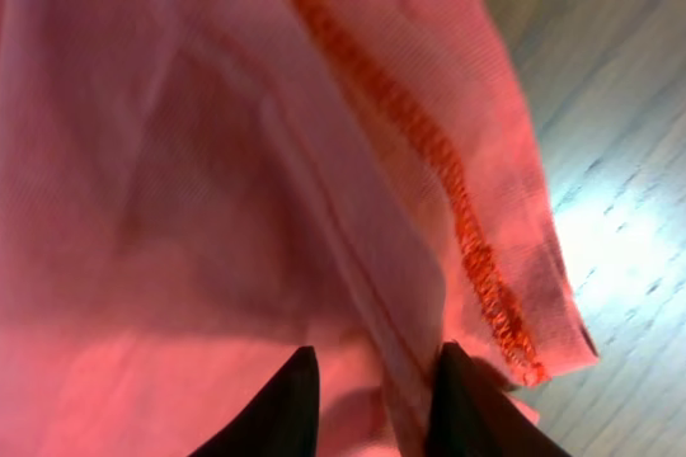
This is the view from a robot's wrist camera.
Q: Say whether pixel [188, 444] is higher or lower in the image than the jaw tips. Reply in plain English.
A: Pixel [188, 444] is lower in the image.
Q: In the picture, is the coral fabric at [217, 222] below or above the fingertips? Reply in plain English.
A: The coral fabric at [217, 222] appears above the fingertips in the picture.
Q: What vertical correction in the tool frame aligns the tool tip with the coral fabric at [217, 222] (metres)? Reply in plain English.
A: For the arm to point straight at the coral fabric at [217, 222], its up/down shift in the gripper's own frame is 0.031 m up.
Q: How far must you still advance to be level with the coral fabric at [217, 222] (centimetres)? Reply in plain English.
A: For the fingertips to be even with the coral fabric at [217, 222], the arm must advance 1.9 cm.
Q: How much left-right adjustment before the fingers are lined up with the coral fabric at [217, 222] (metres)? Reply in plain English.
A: The side-to-side move that centers the gripper on the coral fabric at [217, 222] is 0.038 m left.
